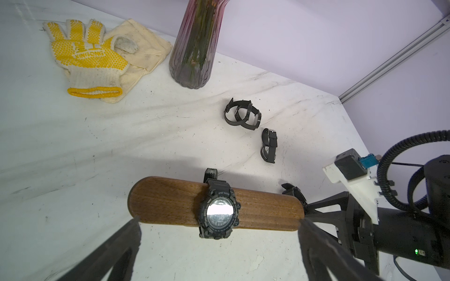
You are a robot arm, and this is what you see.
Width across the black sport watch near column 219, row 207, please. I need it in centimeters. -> 4.9 centimeters
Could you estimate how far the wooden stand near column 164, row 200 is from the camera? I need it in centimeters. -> 18.4 centimeters
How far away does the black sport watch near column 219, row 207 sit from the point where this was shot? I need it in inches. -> 7.4 inches
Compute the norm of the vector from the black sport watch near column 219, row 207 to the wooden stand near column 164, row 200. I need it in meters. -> 0.064 meters
